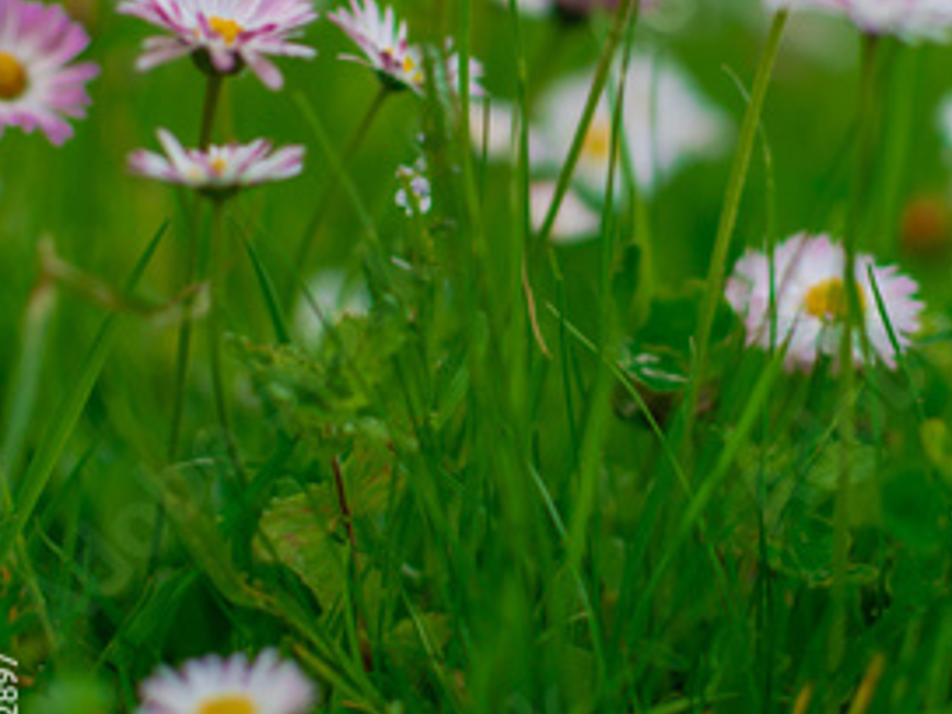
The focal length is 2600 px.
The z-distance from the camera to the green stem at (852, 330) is 260 mm.
